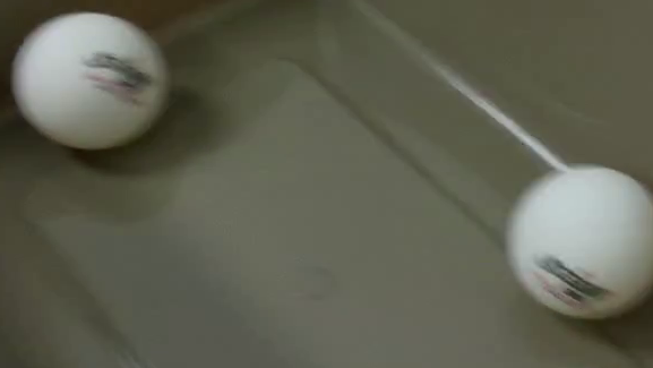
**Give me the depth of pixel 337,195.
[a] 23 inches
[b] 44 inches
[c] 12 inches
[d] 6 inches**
c

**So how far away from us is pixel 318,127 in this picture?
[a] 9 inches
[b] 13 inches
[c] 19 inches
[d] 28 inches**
b

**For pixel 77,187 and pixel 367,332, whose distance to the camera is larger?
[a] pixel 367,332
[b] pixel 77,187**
b

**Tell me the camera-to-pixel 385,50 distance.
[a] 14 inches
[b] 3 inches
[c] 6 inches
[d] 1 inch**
a

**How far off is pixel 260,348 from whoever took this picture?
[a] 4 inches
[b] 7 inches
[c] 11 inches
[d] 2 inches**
c

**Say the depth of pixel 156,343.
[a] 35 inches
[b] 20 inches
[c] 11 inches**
c

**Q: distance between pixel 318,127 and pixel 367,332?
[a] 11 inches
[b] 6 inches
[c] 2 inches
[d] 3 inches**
d

